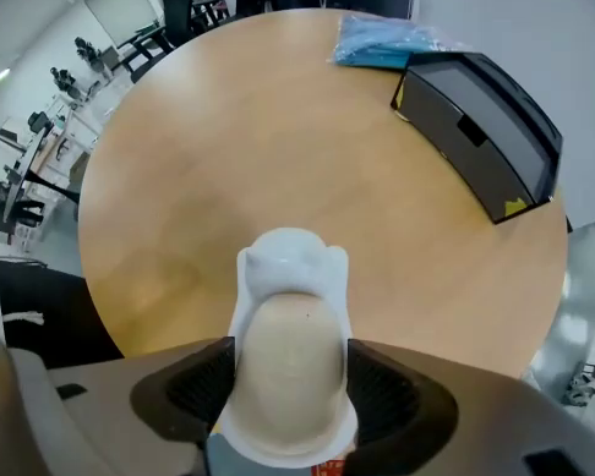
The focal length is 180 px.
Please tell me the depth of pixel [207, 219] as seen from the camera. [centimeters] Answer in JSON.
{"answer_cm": 15.7}

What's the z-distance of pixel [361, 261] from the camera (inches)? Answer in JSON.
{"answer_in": 5.8}

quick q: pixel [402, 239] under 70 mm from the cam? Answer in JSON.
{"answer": false}

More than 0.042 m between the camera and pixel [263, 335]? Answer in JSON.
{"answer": true}

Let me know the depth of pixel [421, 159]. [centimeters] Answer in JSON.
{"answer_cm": 17.1}

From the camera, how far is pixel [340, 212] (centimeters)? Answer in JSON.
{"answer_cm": 15.8}

